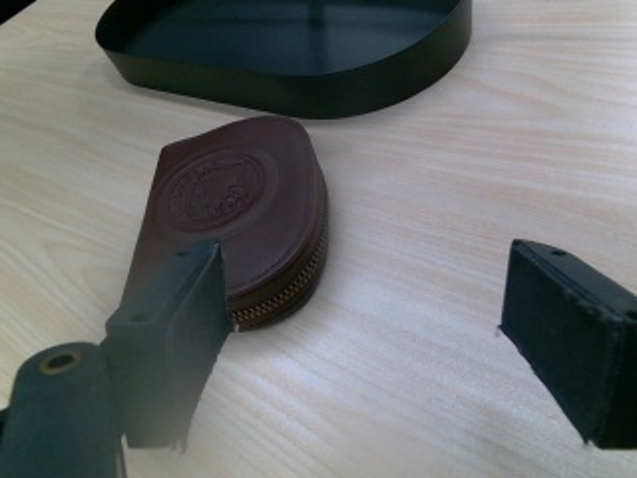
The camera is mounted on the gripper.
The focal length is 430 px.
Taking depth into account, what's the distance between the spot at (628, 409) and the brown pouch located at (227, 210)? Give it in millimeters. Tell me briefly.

Estimated: 152 mm.

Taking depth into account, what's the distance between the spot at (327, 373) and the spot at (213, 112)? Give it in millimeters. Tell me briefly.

Estimated: 192 mm.

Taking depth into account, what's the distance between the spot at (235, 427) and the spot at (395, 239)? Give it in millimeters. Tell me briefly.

Estimated: 98 mm.

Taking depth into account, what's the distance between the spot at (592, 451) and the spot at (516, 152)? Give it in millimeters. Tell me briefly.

Estimated: 126 mm.

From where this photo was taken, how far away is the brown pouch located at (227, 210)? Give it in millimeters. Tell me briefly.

About 186 mm.

